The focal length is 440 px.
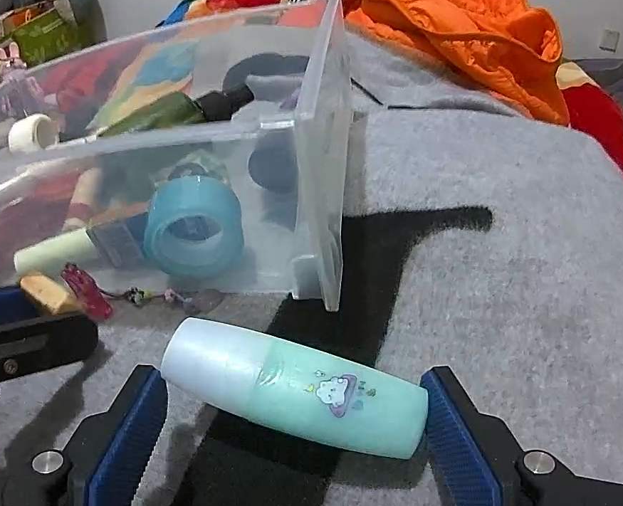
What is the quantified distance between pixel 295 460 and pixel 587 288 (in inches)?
4.81

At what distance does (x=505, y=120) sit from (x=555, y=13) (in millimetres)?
1700

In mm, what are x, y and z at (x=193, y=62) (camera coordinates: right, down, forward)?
(-71, -117, 246)

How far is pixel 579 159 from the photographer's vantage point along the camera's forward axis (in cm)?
21.8

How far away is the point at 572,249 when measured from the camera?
0.523 ft

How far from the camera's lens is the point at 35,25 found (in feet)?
4.35

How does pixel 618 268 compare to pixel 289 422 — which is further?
pixel 618 268

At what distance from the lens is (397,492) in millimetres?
109

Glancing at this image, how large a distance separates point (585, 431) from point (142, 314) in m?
0.17

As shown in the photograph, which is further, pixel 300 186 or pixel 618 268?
pixel 618 268

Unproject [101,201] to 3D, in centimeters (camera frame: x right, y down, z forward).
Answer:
(-7.0, -1.8, 13.5)

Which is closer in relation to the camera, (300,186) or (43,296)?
(300,186)

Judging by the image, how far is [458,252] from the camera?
0.542ft

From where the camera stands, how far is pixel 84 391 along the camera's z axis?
141 mm

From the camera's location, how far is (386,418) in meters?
0.10

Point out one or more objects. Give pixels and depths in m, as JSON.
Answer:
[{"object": "mint green bottle", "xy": [298, 397], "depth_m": 0.105}, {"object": "blanket", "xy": [547, 290], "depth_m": 0.147}]

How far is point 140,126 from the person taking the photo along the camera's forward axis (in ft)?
0.69
